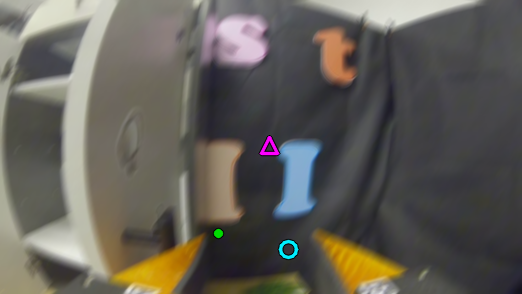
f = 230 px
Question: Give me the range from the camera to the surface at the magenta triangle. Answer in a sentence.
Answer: It's roughly 742 millimeters from the lens.

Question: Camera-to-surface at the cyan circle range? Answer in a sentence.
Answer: The depth is 788 millimeters.

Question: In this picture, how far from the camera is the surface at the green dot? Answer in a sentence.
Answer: It's 718 millimeters away.

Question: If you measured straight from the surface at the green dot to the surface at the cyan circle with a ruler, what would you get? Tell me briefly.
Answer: approx 294 millimeters

